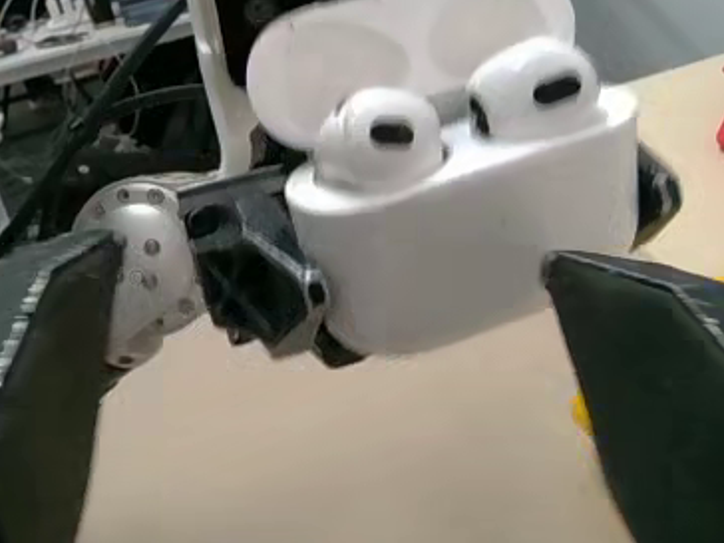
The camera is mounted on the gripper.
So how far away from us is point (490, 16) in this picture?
~14.5 centimeters
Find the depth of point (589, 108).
~12.8 centimeters
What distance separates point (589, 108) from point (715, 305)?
~5.9 centimeters
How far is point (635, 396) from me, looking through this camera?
~8.6 centimeters
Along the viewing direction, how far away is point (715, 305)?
~7.7 centimeters
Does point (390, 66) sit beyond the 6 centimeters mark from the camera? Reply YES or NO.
YES
